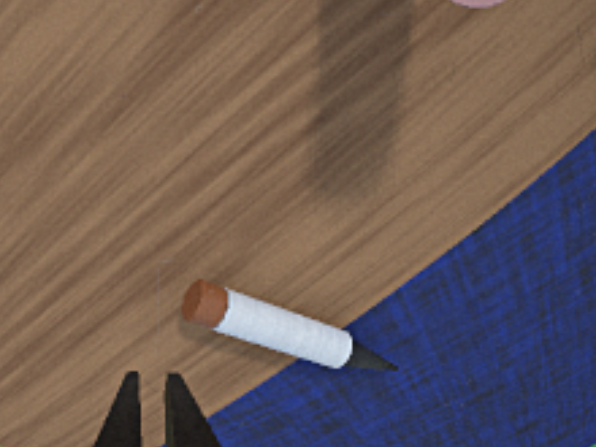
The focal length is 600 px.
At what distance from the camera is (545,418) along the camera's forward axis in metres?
0.387

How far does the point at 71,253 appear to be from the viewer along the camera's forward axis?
0.674 feet

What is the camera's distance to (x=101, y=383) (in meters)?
0.251

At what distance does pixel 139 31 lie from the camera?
0.166m

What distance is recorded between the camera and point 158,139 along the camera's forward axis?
0.189 meters

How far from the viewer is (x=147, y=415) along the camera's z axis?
0.273 meters

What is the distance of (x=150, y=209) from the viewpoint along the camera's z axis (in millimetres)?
204

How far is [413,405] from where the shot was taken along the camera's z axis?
0.325 meters

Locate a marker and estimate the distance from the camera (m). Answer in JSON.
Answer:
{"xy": [274, 329], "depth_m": 0.234}
